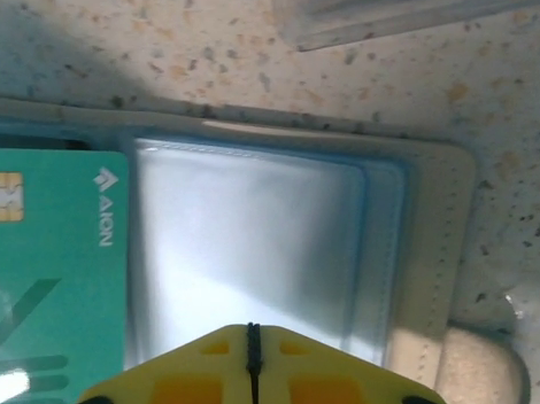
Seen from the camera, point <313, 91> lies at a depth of 97 millimeters.
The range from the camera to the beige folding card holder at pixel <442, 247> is 99 millimeters.
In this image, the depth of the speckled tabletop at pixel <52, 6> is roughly 112 millimeters.
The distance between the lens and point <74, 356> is 110 millimeters.
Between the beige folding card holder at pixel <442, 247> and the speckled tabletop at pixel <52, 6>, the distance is 113 millimeters.
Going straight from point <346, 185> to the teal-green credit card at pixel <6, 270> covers 78 millimeters.
